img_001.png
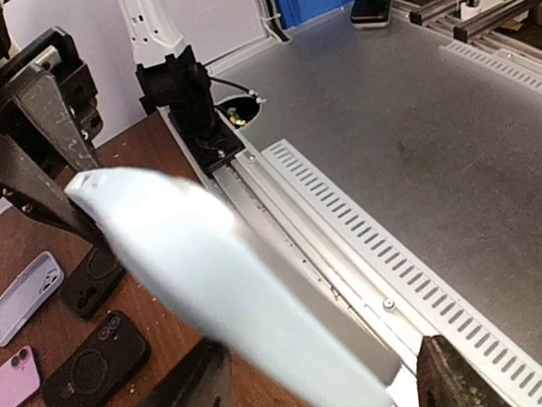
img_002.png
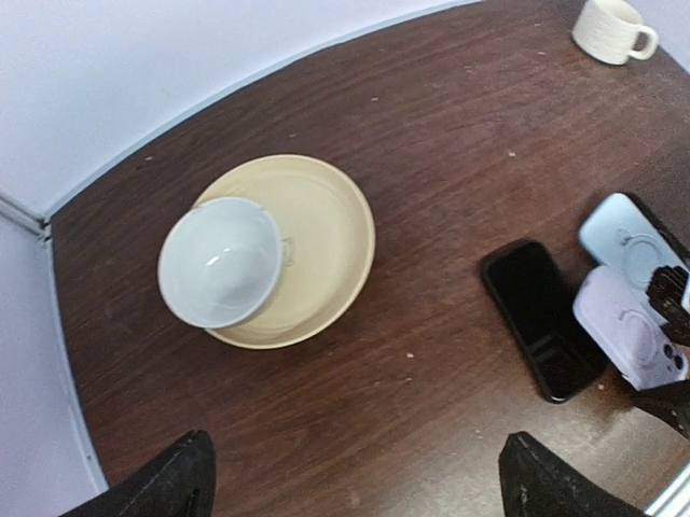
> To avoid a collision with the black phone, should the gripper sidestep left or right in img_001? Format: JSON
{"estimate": "right"}
